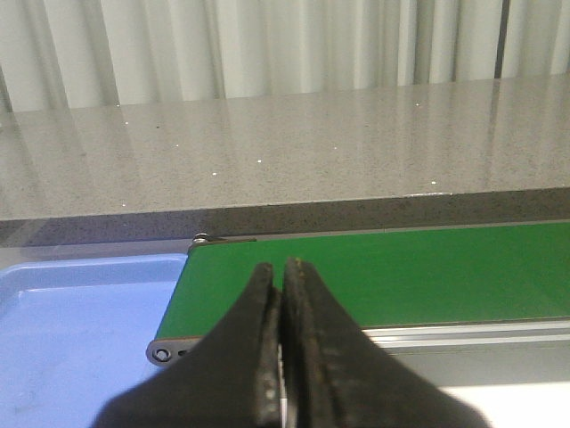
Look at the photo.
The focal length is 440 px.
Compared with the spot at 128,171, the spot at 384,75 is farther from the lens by 17.4 inches.
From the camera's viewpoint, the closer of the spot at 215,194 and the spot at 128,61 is the spot at 215,194.
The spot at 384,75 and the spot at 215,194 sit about 28.4 inches from each other.
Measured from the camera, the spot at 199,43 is 43.5 inches away.
